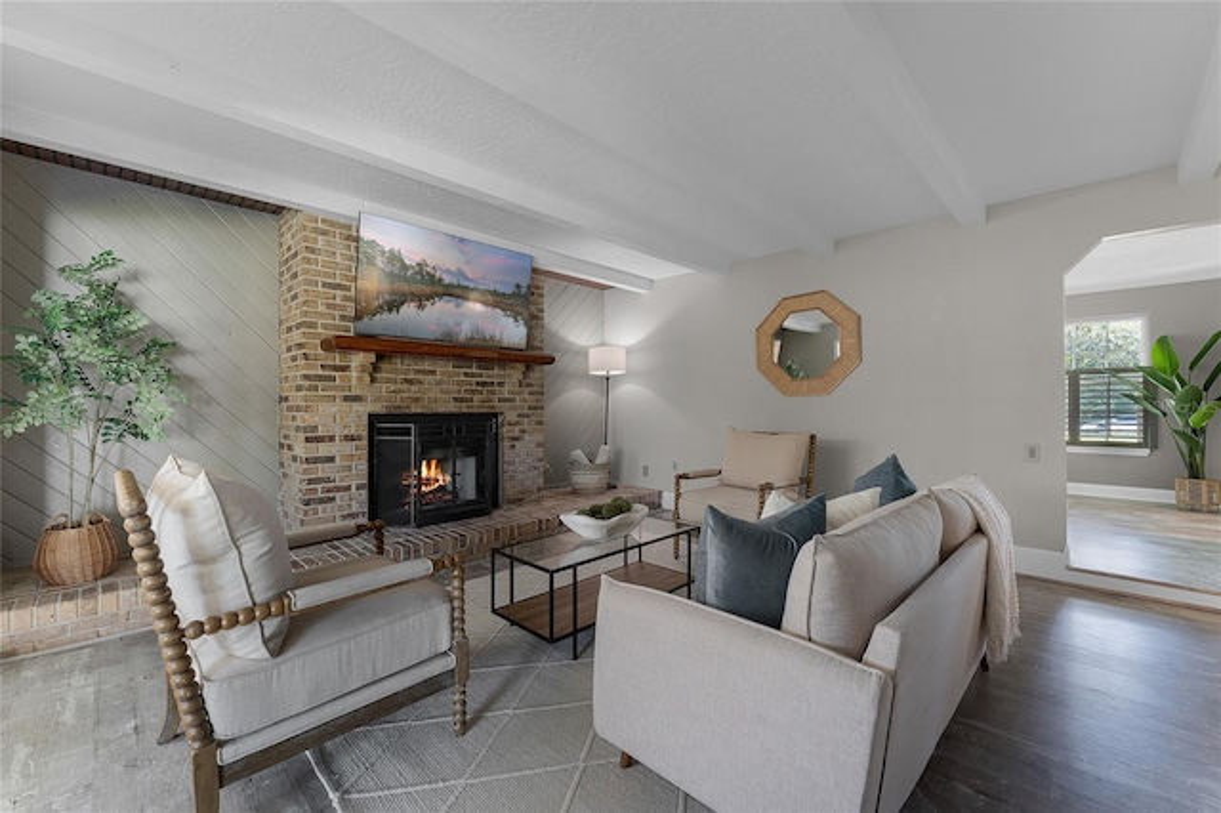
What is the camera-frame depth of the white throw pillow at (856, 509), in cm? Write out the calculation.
Edges: (826, 516), (880, 498)
True span across the view ≈ 21.2 cm
Span in the image = √((880 − 826)² + (516 − 498)²) = 57 px
Focal length ≈ 500 px
Distance from the camera = focal length × true span ÷ span in the image = 500 × 21.2 ÷ 57 = 186.0 cm
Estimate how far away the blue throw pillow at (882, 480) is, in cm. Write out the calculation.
Edges: (853, 491), (899, 460)
True span across the view ≈ 24.2 cm
Span in the image = √((899 − 853)² + (491 − 460)²) = 55 px
Distance from the camera = focal length × true span ÷ span in the image = 500 × 24.2 ÷ 55 = 220.0 cm
